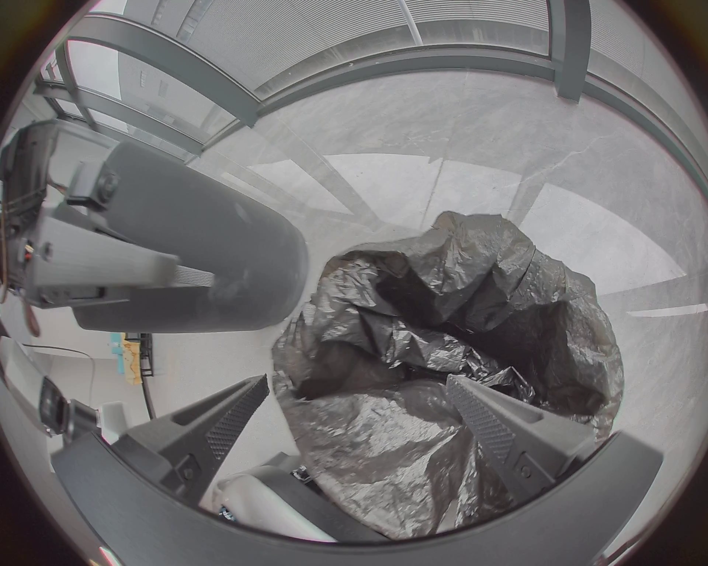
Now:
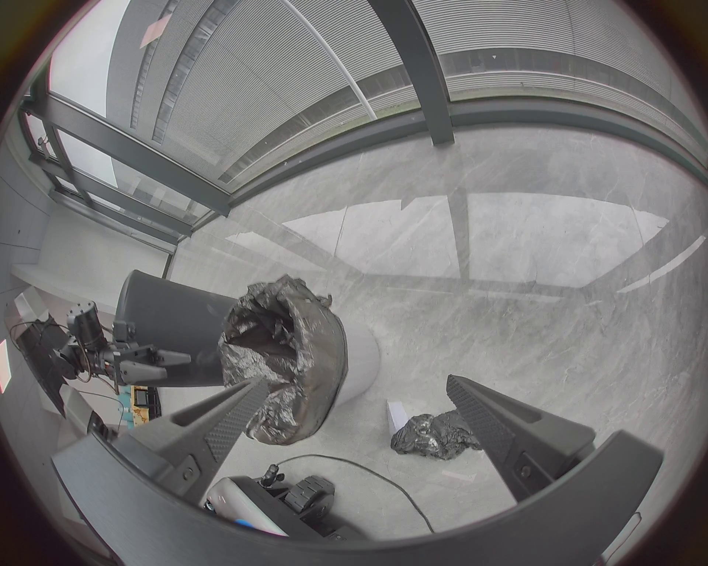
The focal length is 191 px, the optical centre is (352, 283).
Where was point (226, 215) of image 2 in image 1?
[251, 125]
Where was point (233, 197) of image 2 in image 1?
[265, 103]
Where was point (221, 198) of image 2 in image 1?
[249, 105]
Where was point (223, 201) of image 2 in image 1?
[251, 108]
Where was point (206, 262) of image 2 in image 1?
[220, 179]
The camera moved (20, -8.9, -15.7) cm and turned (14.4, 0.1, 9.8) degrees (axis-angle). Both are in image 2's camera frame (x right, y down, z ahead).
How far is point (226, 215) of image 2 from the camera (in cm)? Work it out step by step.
Same point in image 1: (251, 125)
Lens distortion: too large to triangulate
Depth ≈ 124.6 cm
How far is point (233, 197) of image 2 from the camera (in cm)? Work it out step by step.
Same point in image 1: (265, 103)
Lens distortion: too large to triangulate
Depth ≈ 118.2 cm
